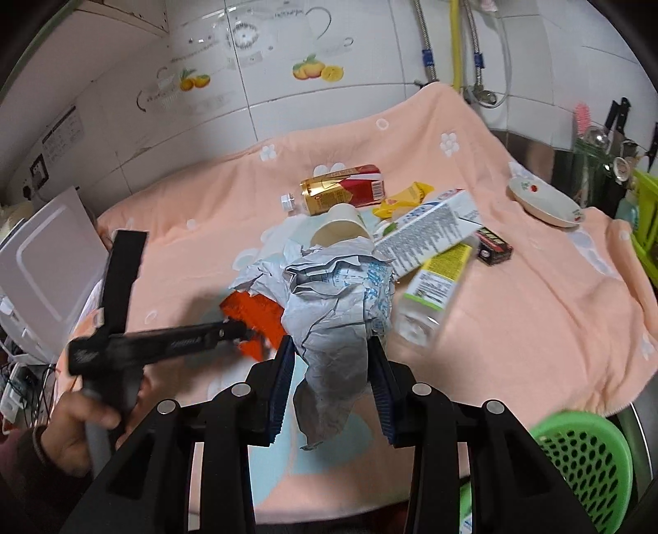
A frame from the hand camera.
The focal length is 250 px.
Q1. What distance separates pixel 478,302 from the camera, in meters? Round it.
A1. ~0.23 m

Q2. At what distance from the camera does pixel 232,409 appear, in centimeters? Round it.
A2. ~7 cm

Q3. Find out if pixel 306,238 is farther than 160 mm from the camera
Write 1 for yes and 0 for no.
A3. 1

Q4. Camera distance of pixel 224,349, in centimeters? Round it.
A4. ~25 cm

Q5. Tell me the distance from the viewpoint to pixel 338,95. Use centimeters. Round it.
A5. ~40 cm

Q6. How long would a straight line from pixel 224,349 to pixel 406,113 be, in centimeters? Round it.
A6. ~51 cm

